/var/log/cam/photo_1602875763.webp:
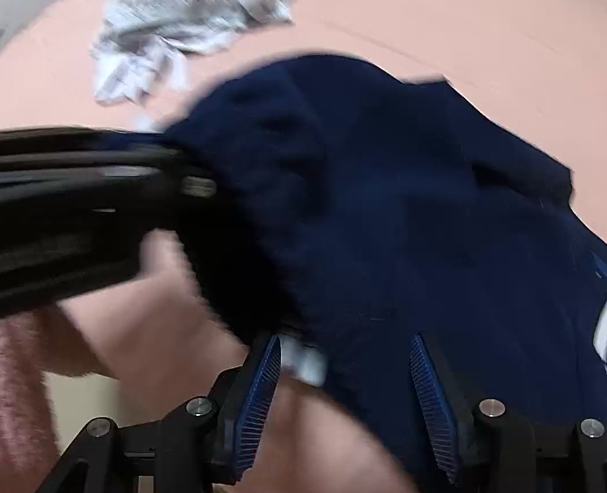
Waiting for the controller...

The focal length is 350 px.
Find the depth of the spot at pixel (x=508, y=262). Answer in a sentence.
The range from the camera to the spot at pixel (x=508, y=262) is 0.171 meters.
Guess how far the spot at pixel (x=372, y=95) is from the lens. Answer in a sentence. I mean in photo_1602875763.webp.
The scene depth at the spot at pixel (x=372, y=95) is 0.167 meters.
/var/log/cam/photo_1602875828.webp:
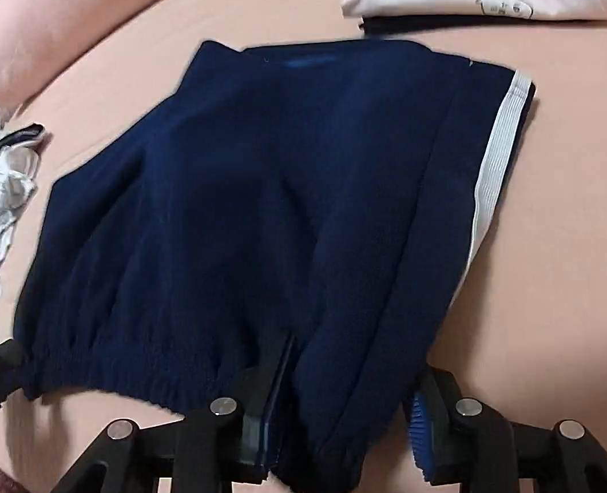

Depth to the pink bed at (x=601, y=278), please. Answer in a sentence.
The distance between the lens and the pink bed at (x=601, y=278) is 0.100 meters.
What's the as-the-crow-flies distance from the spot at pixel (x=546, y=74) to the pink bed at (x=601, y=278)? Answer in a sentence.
distance from the spot at pixel (x=546, y=74) to the pink bed at (x=601, y=278) is roughly 0.128 meters
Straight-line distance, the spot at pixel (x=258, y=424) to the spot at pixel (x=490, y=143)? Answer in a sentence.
In the real scene, the spot at pixel (x=258, y=424) and the spot at pixel (x=490, y=143) are separated by 0.137 meters, point to point.
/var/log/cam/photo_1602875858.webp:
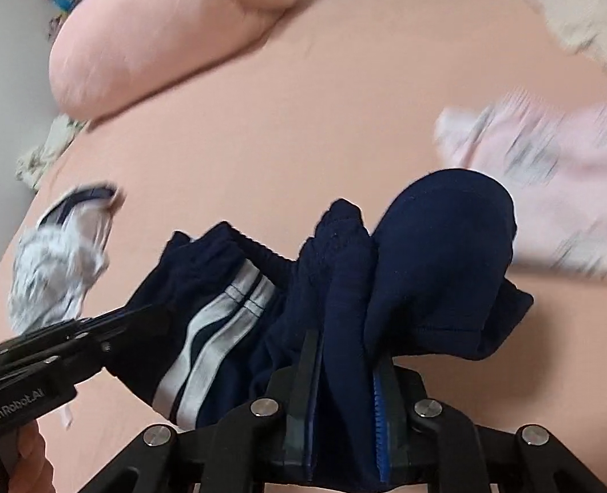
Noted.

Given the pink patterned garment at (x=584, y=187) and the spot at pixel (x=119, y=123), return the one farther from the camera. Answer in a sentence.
Of the pink patterned garment at (x=584, y=187) and the spot at pixel (x=119, y=123), the more distant from the viewpoint is the spot at pixel (x=119, y=123).
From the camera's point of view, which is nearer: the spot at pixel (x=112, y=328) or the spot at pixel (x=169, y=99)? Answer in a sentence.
Between the spot at pixel (x=112, y=328) and the spot at pixel (x=169, y=99), the one more in the foreground is the spot at pixel (x=112, y=328).
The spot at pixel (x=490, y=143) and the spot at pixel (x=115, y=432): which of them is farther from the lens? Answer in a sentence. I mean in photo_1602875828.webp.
Of the two, the spot at pixel (x=490, y=143) and the spot at pixel (x=115, y=432), the farther is the spot at pixel (x=490, y=143).
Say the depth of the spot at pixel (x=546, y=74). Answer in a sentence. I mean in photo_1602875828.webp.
The camera is separated from the spot at pixel (x=546, y=74) by 0.151 meters.
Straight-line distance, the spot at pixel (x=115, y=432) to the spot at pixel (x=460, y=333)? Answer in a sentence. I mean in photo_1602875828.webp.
The direct distance between the spot at pixel (x=115, y=432) and the spot at pixel (x=460, y=333) works out to 0.116 meters.
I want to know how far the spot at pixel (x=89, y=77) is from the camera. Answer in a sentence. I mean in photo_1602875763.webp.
Relative to the camera, the spot at pixel (x=89, y=77) sits at a depth of 0.343 meters.
